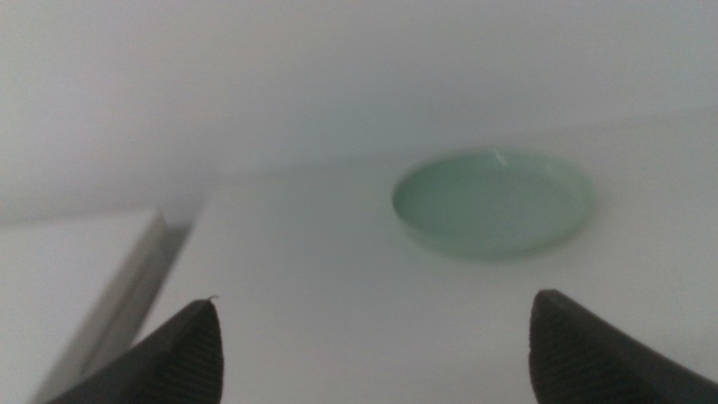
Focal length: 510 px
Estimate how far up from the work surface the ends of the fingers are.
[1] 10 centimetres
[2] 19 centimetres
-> [2] 19 centimetres
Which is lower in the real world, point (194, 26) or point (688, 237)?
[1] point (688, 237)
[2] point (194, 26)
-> [1] point (688, 237)
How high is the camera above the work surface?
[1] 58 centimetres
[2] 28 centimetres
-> [2] 28 centimetres
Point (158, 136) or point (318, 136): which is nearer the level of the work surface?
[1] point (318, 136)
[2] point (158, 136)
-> [1] point (318, 136)
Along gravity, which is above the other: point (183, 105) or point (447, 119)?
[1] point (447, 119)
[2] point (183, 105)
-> [2] point (183, 105)
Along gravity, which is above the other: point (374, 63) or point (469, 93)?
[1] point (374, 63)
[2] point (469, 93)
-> [1] point (374, 63)
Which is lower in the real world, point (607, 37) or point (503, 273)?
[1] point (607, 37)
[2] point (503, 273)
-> [2] point (503, 273)
